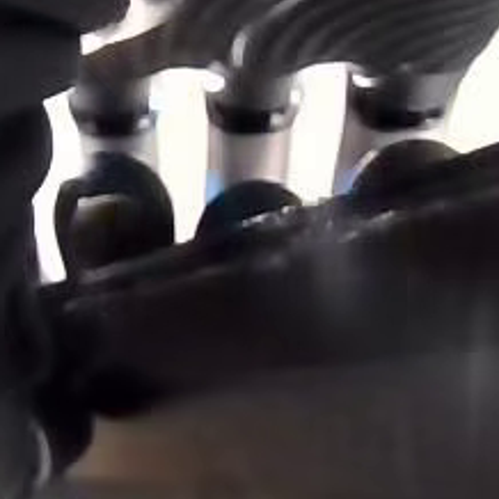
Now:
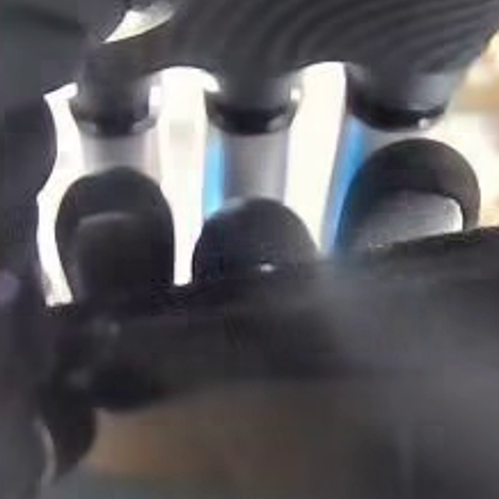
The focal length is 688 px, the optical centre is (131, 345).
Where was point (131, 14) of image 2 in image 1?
on the gripper
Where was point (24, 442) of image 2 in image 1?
on the gripper
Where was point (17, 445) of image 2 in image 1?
on the gripper
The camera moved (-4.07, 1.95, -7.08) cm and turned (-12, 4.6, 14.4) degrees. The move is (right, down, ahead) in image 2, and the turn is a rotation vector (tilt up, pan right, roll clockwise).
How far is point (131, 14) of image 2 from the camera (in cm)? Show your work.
Same point in image 1: it moves with the camera, so can't triangulate
Depth ≈ 6.2 cm
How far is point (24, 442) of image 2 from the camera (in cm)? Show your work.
Same point in image 1: it moves with the camera, so can't triangulate
Depth ≈ 8.0 cm
